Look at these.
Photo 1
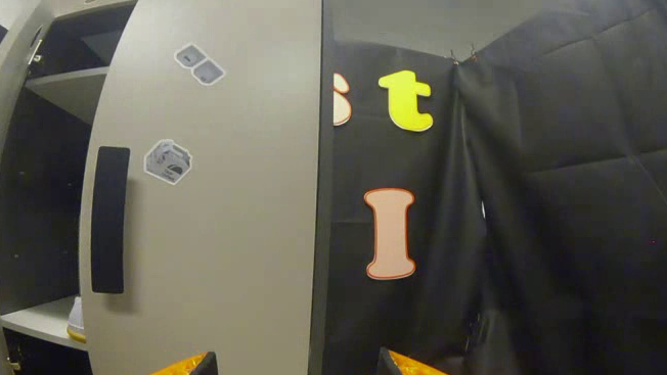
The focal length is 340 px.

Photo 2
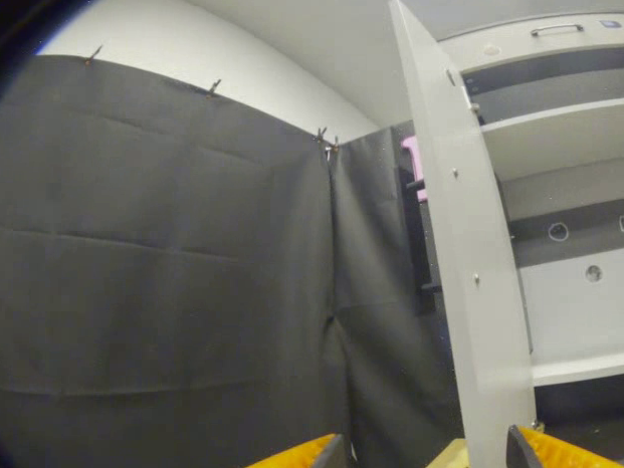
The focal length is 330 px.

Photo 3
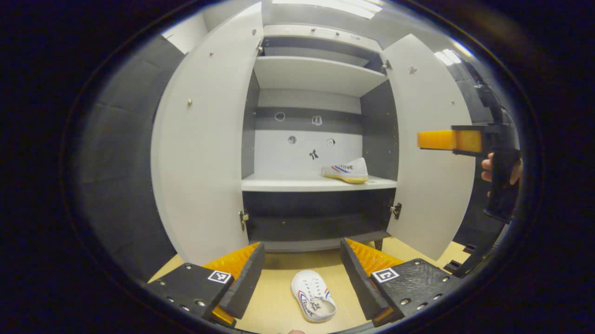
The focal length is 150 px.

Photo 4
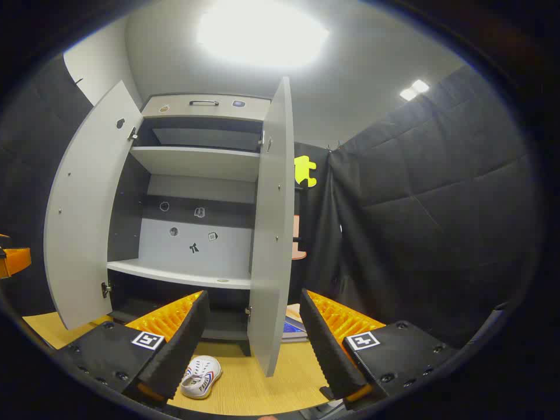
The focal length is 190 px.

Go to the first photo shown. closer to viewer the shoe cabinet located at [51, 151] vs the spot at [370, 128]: The shoe cabinet located at [51, 151]
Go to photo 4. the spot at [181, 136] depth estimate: 64.2cm
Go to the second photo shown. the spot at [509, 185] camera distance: 63.1cm
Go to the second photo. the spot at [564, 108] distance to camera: 37.9cm
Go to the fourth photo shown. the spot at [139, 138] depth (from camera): 48.3cm
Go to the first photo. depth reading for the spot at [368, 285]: 95.0cm
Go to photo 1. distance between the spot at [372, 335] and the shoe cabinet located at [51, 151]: 102.0cm
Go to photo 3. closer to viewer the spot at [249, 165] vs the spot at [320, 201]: The spot at [249, 165]
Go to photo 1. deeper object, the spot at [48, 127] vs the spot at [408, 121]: The spot at [408, 121]
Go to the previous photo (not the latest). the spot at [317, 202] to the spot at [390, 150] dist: 36.4cm
